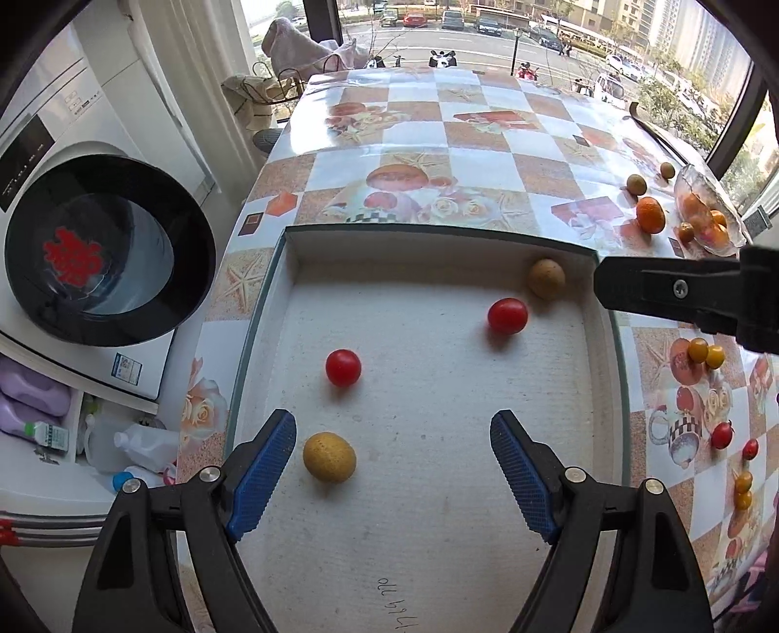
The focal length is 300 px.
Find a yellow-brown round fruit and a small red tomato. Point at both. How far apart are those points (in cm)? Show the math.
Yellow-brown round fruit: at (328, 456), depth: about 13.1 cm
Small red tomato: at (507, 317), depth: about 16.1 cm
Difference across the image: about 11.6 cm
Depth difference = 16.1 - 13.1 = 3.0 cm
Straight-line distance = sqrt(difference across the image^2 + depth difference^2) = sqrt(11.6^2 + 3.0^2) = 12.0 cm
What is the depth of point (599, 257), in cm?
15.7
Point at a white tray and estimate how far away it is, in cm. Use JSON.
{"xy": [426, 528], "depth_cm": 13.4}
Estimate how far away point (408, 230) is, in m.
0.176
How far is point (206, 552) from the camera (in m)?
0.042
